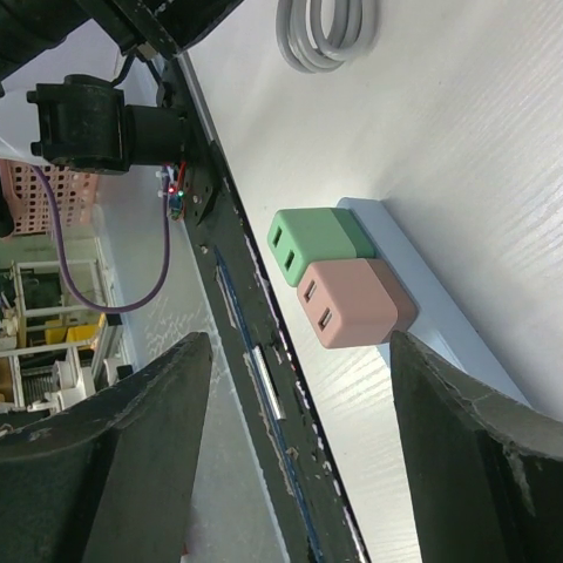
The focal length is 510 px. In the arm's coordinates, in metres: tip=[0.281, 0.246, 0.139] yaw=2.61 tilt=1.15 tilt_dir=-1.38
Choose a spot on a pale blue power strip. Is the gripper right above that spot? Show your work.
Pale blue power strip: at (442, 329)
Spot straight below the gripper: (549, 299)
Gap right in the image ≈ -0.039 m
Gap up in the image ≈ -0.017 m
Image right, in the arm's axes = (cos(yaw), sin(yaw)) = (cos(2.61), sin(2.61)) = (-0.862, 0.507)
Image up, in the arm's axes = (-sin(yaw), cos(yaw)) = (-0.507, -0.862)
Move = gap right · image right + gap up · image up = -0.039 · (-0.862, 0.507) + (-0.017) · (-0.507, -0.862) = (0.042, -0.005) m
New position = tip + move = (0.281, 0.246) + (0.042, -0.005) = (0.323, 0.241) m
Length of the move = √(0.042² + (-0.005)²) = 0.042 m
Lined up (within 0.02 m)? 0.042 ≥ 0.02, so no
